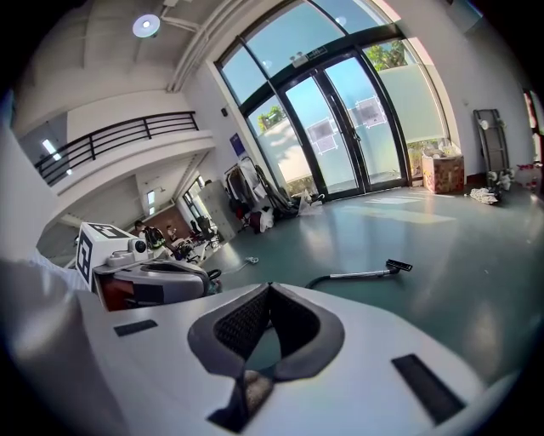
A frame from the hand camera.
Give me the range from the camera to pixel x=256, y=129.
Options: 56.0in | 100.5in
100.5in

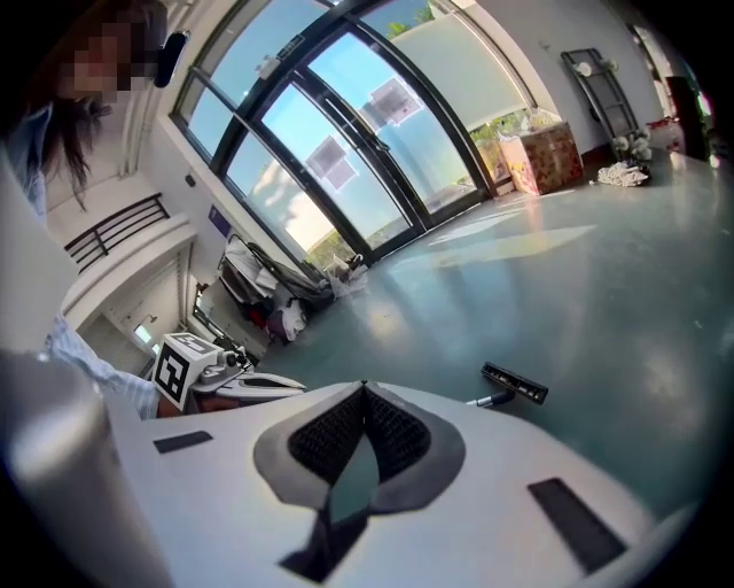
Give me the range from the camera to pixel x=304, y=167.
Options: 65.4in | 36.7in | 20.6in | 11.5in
65.4in

